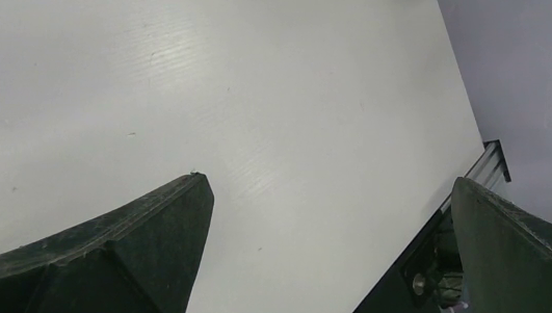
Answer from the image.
Query: Estimate depth: the spot at (x=521, y=201). A rough figure will do.
Result: roughly 88cm
Query: Which object has the greater depth, the spot at (x=88, y=294) or the spot at (x=241, y=166)?
Result: the spot at (x=241, y=166)
Query: camera to the spot at (x=517, y=311) distance pls
A rough figure will do.
Result: roughly 9cm
Query: Estimate how far the spot at (x=88, y=294) lies from the spot at (x=517, y=311) in the physical scene. A rough figure will do.
Result: roughly 8cm
Query: Is the spot at (x=147, y=63) more in the foreground than the spot at (x=427, y=76)?
Result: yes
Query: Say the depth of the spot at (x=142, y=106). A rough figure will do.
Result: roughly 41cm
